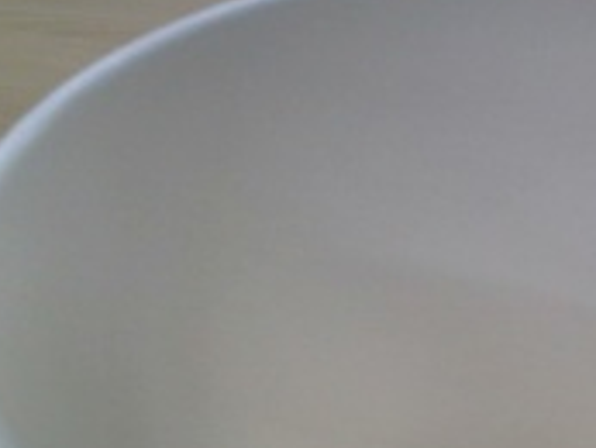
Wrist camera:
1. Which has the larger distance to the camera, the surface at [163, 149] or the surface at [349, 425]?
the surface at [349, 425]
2. Depth to the surface at [542, 163], please.
about 97 mm
3. Does the gap between the lens and the surface at [201, 225] exceed 40 mm?
yep
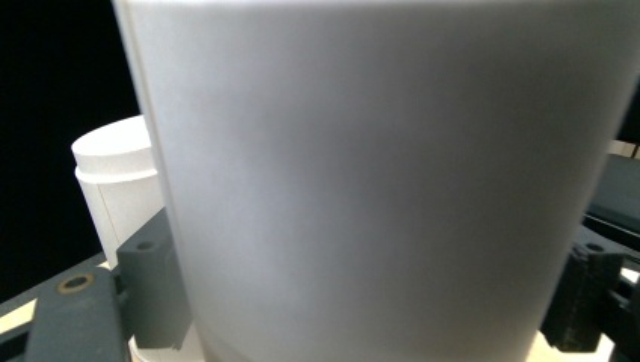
4. Depth to the surface at [36, 201], please.
about 809 mm
5. Does the gap between the lens and the surface at [68, 104] exceed 640 mm?
yep
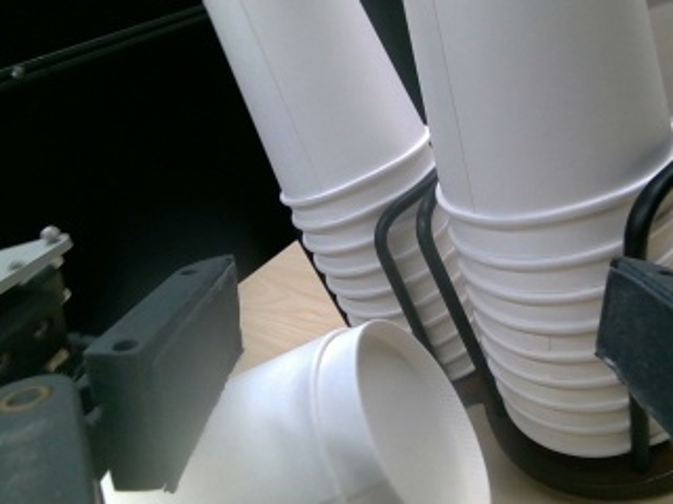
6. Depth to the surface at [80, 43], please.
about 1072 mm
7. Does the gap between the lens and the surface at [604, 473] exceed 80 mm?
yep
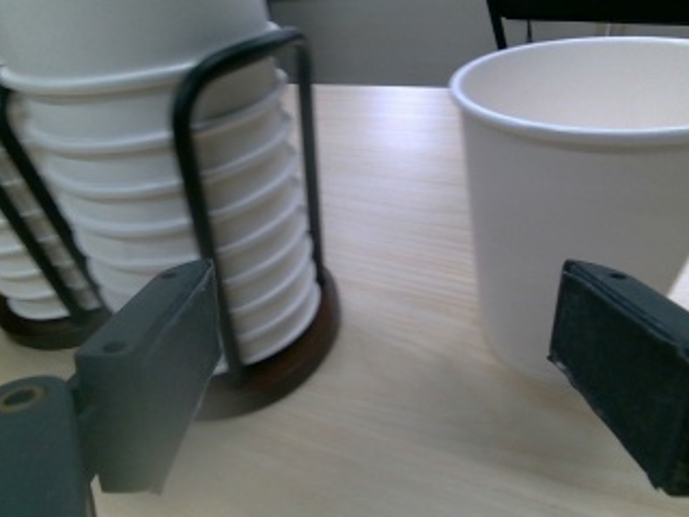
8. Depth to the surface at [147, 102], please.
about 126 mm
9. Does the gap between the lens and the surface at [470, 31] exceed 2200 mm?
nope
